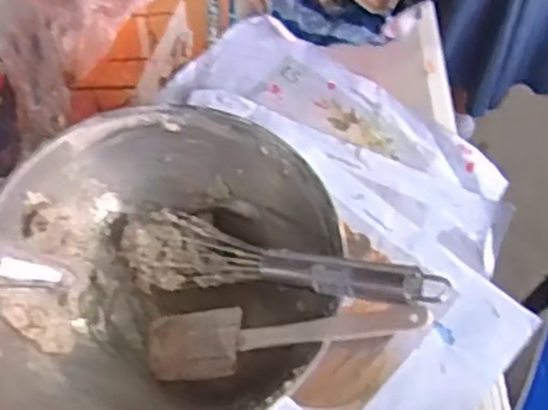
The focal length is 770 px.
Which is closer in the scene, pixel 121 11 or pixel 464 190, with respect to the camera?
pixel 464 190

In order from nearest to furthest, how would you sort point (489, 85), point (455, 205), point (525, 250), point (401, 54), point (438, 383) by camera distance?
1. point (438, 383)
2. point (455, 205)
3. point (401, 54)
4. point (489, 85)
5. point (525, 250)

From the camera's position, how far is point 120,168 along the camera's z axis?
0.594 m

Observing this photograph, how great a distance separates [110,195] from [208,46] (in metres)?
0.192

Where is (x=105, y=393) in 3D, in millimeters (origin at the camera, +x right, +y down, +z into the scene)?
(-118, 132, 557)

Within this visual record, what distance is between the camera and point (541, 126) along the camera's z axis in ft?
4.871

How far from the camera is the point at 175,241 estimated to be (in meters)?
0.596

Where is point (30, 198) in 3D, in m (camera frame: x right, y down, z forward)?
(-0.172, -0.005, 0.557)

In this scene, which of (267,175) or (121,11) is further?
(121,11)

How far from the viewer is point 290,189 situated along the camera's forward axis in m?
0.566

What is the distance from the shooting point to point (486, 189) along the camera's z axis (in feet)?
2.079

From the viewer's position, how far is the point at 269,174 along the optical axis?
0.575 metres

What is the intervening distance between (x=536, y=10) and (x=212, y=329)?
2.266 ft

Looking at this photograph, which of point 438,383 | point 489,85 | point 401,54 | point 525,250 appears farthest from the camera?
point 525,250

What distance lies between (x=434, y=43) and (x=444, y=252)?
212 millimetres

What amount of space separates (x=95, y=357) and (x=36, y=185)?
13.0 centimetres

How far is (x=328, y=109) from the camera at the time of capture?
2.230 feet

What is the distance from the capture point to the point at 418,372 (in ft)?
1.827

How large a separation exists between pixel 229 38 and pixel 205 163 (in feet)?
0.527

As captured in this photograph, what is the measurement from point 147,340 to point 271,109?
0.223m

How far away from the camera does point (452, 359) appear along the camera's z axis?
22.20 inches

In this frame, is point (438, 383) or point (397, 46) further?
point (397, 46)

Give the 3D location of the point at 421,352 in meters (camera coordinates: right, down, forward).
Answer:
(0.109, 0.109, 0.569)
